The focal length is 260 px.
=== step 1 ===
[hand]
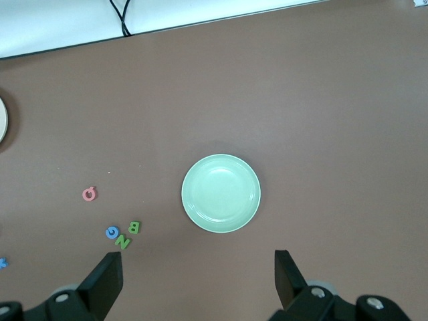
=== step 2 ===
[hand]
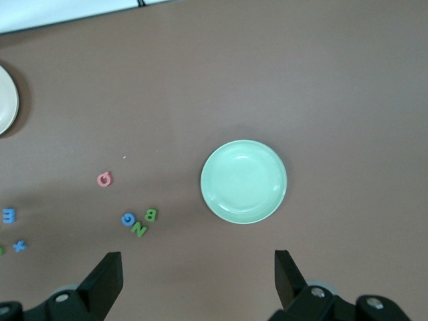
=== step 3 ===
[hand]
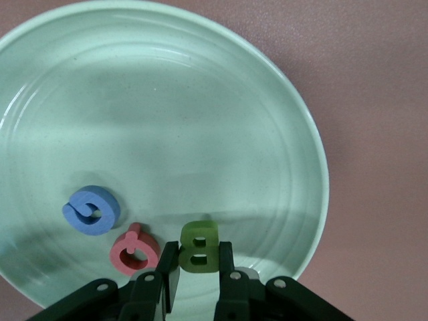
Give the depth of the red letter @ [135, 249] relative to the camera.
Approx. 0.175 m
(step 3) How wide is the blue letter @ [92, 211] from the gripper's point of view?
Approx. 0.031 m
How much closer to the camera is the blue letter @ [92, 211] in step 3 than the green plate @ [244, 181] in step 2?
0.464 m
